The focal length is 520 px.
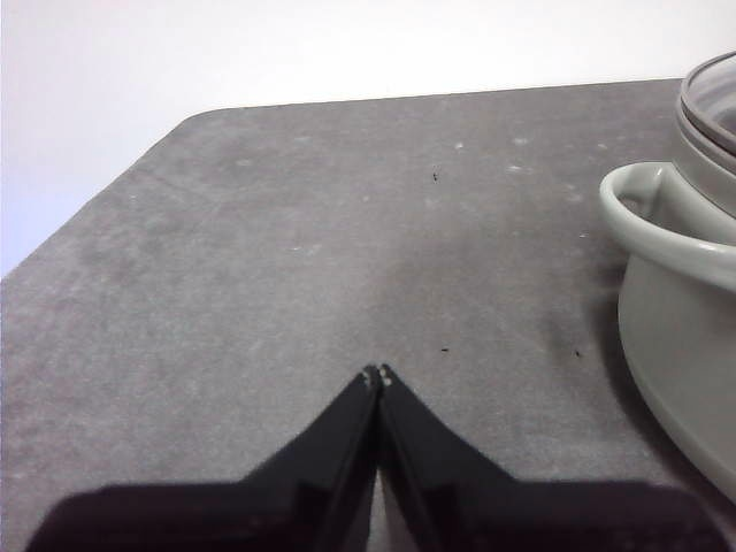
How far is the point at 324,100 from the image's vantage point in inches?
29.90

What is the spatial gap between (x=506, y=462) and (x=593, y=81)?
65.3 cm

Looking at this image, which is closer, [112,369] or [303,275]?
[112,369]

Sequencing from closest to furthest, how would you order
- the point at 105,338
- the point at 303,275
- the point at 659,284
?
the point at 659,284 → the point at 105,338 → the point at 303,275

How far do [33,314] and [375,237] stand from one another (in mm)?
252

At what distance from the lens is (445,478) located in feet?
0.257

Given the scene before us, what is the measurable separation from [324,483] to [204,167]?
56.1cm

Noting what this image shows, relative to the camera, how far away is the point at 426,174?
20.33 inches

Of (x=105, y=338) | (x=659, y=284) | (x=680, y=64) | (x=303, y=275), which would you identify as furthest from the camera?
(x=680, y=64)

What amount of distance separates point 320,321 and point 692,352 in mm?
209

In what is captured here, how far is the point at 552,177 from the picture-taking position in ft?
1.601

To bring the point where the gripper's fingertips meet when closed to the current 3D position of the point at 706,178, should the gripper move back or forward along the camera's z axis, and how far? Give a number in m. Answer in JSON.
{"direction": "forward", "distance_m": 0.058}

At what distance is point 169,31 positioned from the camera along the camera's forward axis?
71.7cm

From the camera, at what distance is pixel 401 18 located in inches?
27.45

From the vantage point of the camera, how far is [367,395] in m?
0.110

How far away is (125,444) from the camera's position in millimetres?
267

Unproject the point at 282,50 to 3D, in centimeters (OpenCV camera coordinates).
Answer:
(-13.0, -31.4, 72.5)

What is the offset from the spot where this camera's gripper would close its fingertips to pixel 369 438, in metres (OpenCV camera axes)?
(-0.002, 0.004, -0.016)

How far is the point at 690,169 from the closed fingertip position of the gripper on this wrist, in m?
0.148

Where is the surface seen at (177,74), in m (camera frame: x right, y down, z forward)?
(-0.283, -0.288, 0.746)

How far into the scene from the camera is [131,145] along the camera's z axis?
31.41 inches

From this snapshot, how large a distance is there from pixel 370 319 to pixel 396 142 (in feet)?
1.057

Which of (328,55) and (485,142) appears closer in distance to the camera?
(485,142)

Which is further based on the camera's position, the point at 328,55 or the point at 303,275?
the point at 328,55

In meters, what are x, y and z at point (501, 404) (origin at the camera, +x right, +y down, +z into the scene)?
(0.064, 0.065, 0.268)

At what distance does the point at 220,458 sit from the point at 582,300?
0.763ft

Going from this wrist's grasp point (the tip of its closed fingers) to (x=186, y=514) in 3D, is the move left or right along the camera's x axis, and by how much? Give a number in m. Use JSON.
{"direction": "left", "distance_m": 0.020}
